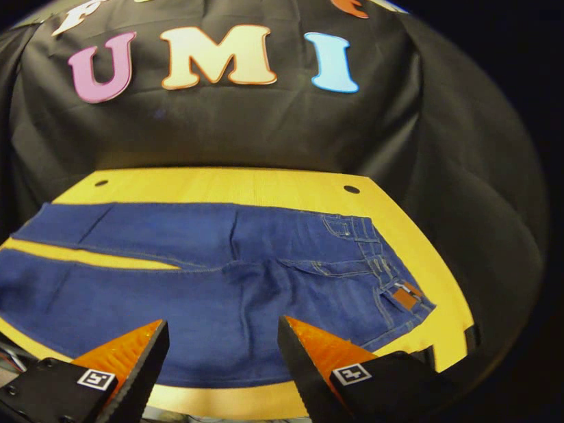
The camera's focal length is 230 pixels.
Out of the spot at <362, 343> and the spot at <231, 158>, which is closer in?
Answer:
the spot at <362, 343>
What's the distance between the spot at <97, 335> and the spot at <42, 170> in mm? Roughly is fine.
Answer:
approximately 996 mm
Assess if the spot at <97, 335> is at a larger distance from the camera than the spot at <42, 170>.
Answer:
nope
Depth to the spot at <275, 231>, please. [mm] Roughly is fine.
Answer:
approximately 420 mm
whats closer to the camera the spot at <325, 346> or the spot at <354, 200>
Answer:
the spot at <325, 346>
